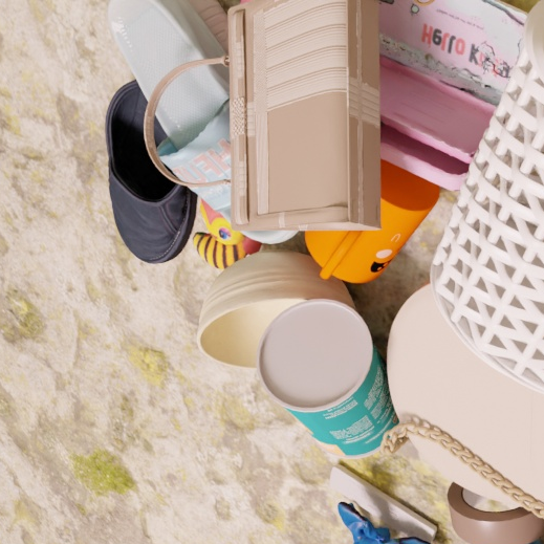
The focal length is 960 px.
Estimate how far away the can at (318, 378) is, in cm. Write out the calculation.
Edge pixels: (278, 314), (390, 429)
Physical size ≈ 14.3 cm
Size in pixels = √((390 − 278)² + (429 − 314)²) = 161 px
Depth = focal length × physical size / size in pixels = 960 × 14.3 / 161 = 85.3 cm
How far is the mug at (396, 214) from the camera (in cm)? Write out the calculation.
Edge pixels: (321, 277), (425, 180)
Physical size ≈ 11.6 cm
Size in pixels = √((425 − 321)² + (277 − 180)²) = 142 px
Depth = focal length × physical size / size in pixels = 960 × 11.6 / 142 = 78.4 cm
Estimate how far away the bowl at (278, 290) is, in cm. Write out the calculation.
Edge pixels: (210, 356), (336, 280)
Physical size ≈ 13.7 cm
Size in pixels = √((336 − 210)² + (356 − 280)²) = 147 px
Depth = focal length × physical size / size in pixels = 960 × 13.7 / 147 = 89.5 cm
